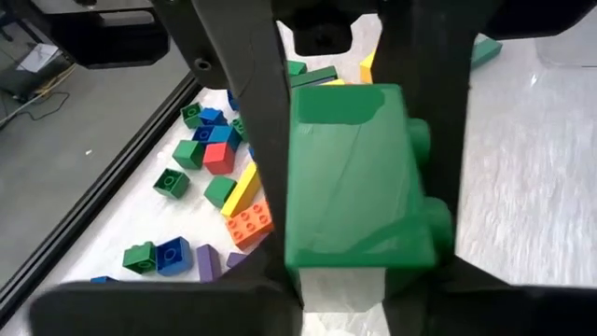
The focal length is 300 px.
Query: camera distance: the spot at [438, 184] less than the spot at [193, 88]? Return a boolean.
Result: True
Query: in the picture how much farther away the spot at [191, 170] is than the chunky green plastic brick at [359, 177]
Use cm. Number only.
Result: 37.0
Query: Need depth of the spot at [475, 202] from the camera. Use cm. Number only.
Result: 31.7
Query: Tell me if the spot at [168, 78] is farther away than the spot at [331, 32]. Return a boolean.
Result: True
